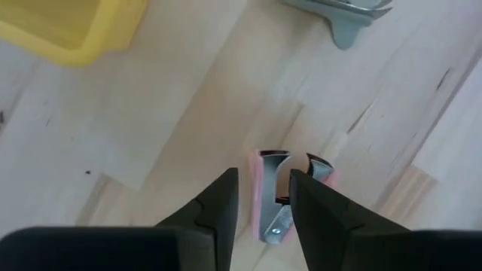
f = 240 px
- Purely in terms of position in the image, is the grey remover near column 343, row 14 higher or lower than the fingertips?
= higher
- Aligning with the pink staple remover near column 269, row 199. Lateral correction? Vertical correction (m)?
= 0.005 right / 0.023 down
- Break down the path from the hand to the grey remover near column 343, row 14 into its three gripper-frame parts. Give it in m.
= 0.041 right / 0.070 up / 0.040 forward
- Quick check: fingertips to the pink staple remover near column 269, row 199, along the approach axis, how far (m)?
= 0.017
